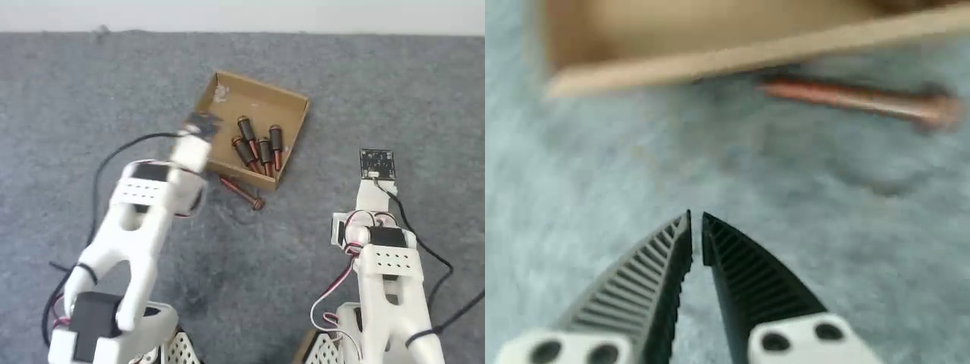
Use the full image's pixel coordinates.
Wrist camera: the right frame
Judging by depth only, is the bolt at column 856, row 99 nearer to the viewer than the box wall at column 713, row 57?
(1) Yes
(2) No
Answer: (2) No
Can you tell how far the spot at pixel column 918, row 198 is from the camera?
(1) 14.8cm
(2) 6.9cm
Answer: (1) 14.8cm
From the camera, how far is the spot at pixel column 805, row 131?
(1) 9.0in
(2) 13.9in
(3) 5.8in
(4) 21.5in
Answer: (3) 5.8in
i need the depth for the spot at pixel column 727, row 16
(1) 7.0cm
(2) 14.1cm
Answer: (2) 14.1cm
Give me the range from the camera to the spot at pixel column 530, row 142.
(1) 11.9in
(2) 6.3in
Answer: (2) 6.3in
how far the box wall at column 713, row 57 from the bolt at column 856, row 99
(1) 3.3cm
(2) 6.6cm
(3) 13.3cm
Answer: (2) 6.6cm
